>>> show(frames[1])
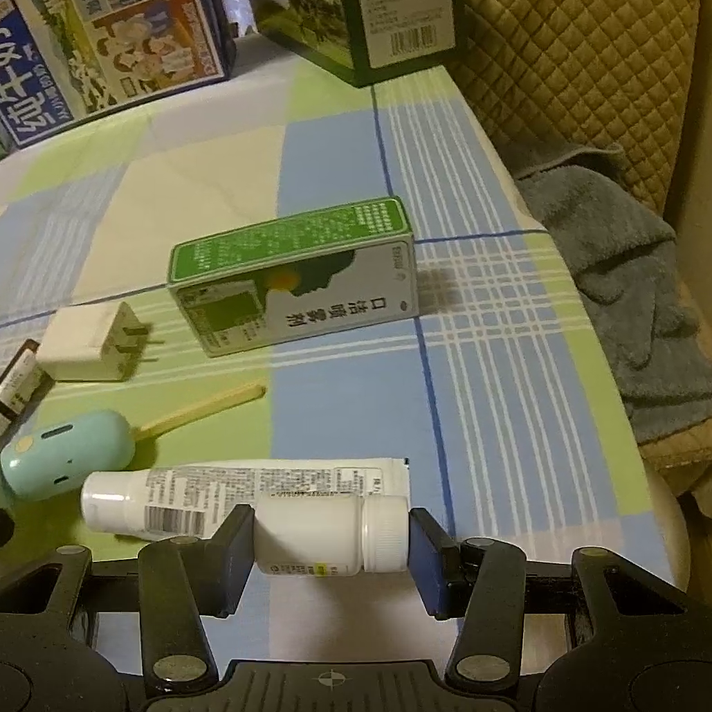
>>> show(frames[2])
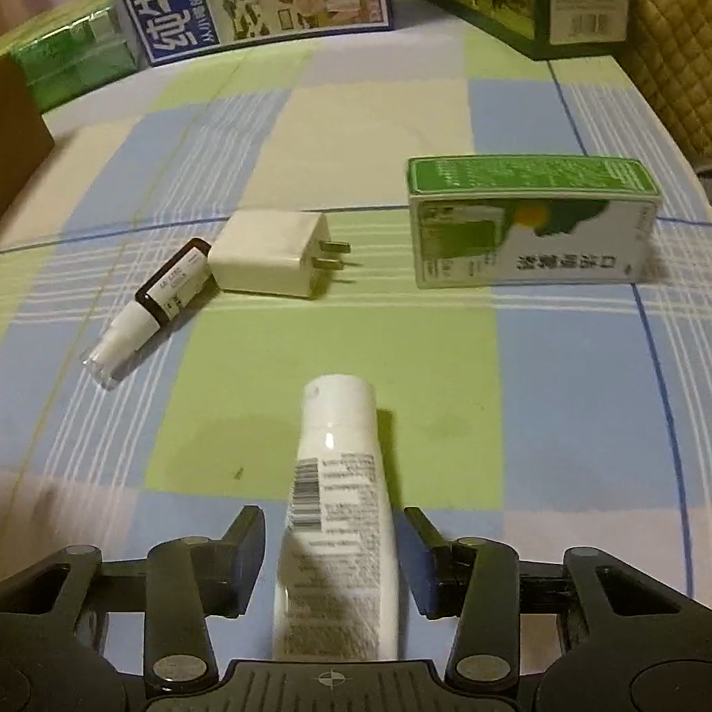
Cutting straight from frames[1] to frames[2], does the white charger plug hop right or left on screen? right
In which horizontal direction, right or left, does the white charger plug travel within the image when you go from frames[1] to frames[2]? right
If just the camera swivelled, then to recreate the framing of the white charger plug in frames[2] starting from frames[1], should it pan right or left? left
